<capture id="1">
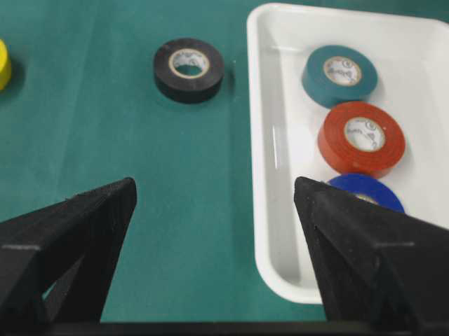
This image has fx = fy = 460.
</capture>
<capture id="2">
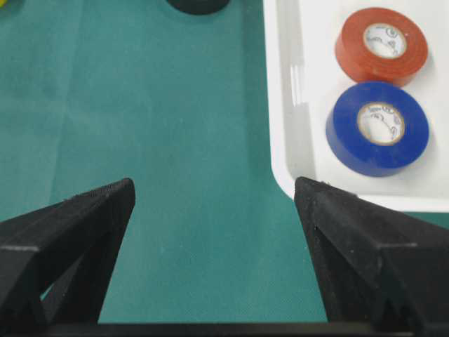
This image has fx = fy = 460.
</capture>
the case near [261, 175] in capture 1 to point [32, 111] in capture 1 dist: 20.6cm
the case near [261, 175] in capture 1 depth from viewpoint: 33.9cm
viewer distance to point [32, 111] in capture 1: 39.1cm
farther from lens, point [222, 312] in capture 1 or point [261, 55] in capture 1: point [261, 55] in capture 1
